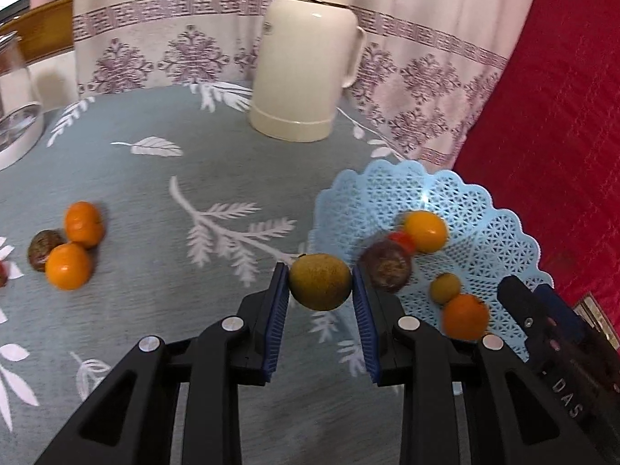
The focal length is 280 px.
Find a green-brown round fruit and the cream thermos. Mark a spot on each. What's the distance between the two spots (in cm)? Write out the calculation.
Green-brown round fruit: at (319, 279), depth ~ 10.9 cm
Cream thermos: at (308, 50), depth ~ 29.1 cm
Offset in the image plane ~ 20.8 cm
Depth offset = 29.1 - 10.9 = 18.2 cm
Distance = sqrt(offset in the image plane**2 + depth offset**2) = sqrt(20.8**2 + 18.2**2) = 27.6 cm
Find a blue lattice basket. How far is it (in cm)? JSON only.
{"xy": [480, 195], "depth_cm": 25.3}
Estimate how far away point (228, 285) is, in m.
0.19
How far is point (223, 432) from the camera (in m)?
0.04
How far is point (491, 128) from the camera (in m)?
0.89
